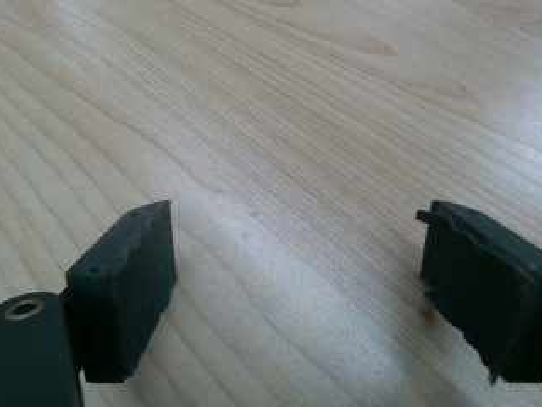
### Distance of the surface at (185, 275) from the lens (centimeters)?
10.5 cm.

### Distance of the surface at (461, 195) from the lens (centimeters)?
11.8 cm.

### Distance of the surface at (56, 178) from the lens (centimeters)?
12.1 cm.

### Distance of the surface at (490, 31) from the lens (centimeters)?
15.9 cm.

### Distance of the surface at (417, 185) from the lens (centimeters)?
12.0 cm.

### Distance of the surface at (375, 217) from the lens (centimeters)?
11.4 cm.

